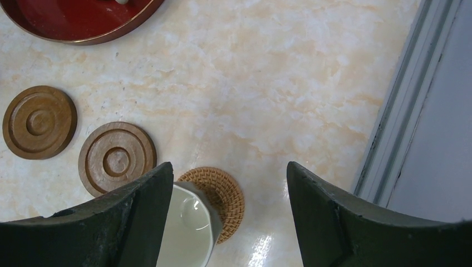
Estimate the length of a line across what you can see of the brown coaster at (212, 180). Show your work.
Real size ~ 9.2 cm
Edge pixels: (198, 167), (236, 228)
Apparent size = sqrt((236 - 198)**2 + (228 - 167)**2) = 72 px
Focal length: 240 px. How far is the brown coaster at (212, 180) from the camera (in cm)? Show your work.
Depth = focal length * real size / apparent size = 240 * 9.2 / 72 = 30.7 cm
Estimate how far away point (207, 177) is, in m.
0.316
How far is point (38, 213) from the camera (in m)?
0.337
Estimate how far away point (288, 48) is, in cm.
33.4
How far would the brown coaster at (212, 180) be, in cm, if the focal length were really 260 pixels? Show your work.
Depth = focal length * real size / apparent size = 260 * 9.2 / 72 = 33.2 cm
